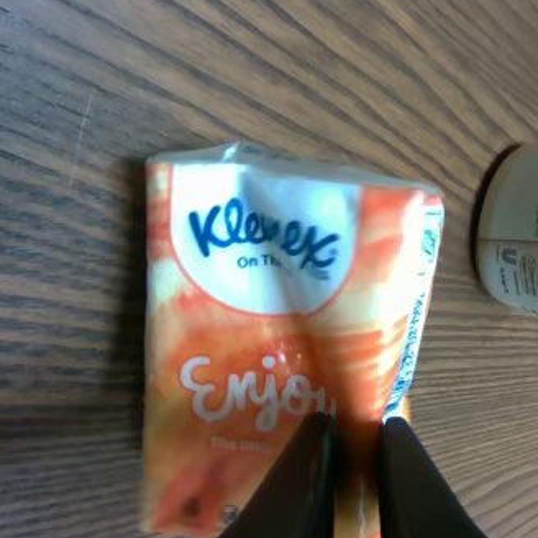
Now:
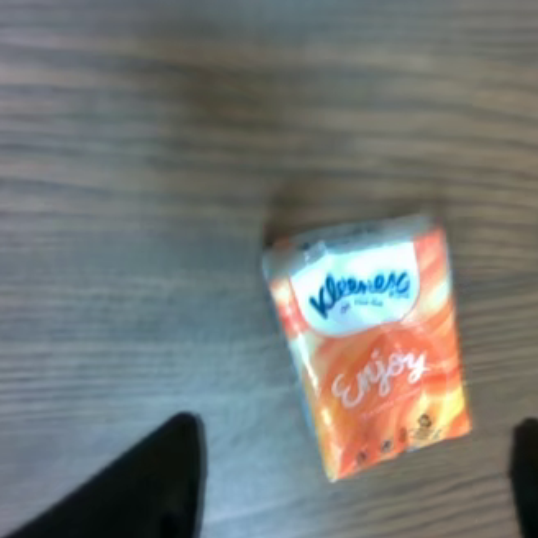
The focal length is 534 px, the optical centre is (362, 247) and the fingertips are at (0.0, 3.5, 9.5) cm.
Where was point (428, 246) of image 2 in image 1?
[386, 209]
